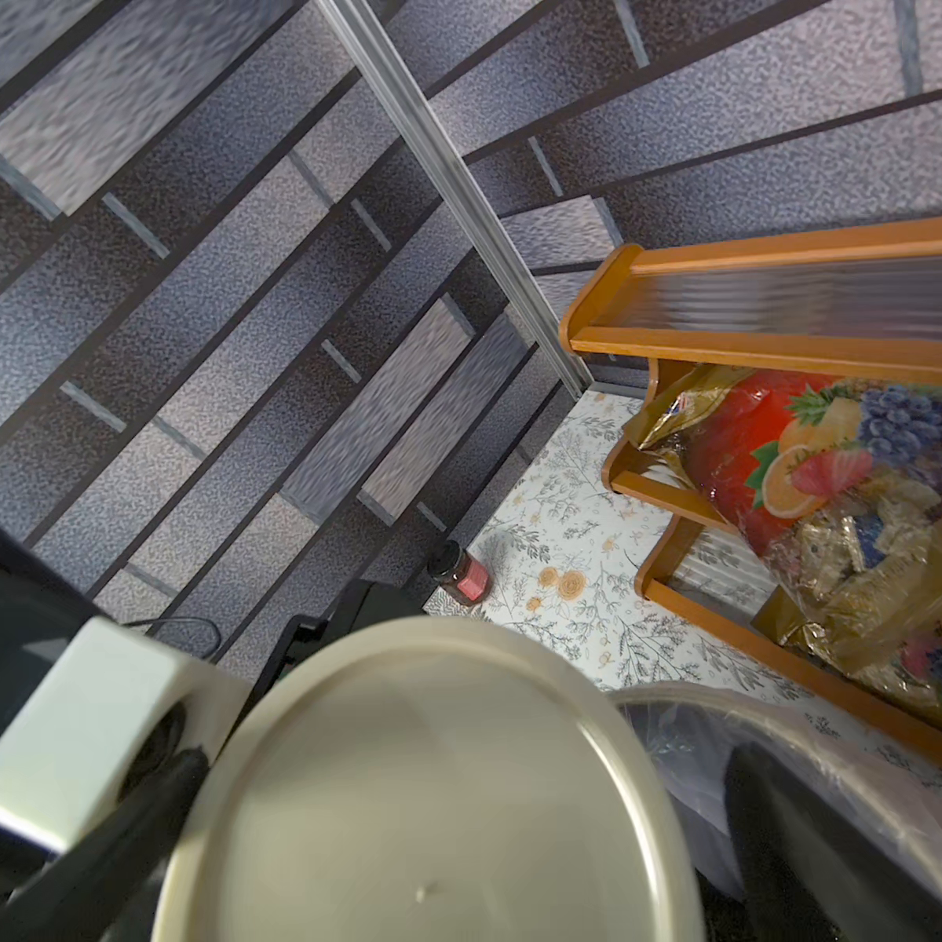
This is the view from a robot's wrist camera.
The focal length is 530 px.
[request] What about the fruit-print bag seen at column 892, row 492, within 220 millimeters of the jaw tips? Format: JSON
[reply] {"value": false}
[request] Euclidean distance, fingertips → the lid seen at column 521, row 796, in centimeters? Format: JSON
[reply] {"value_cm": 1.1}
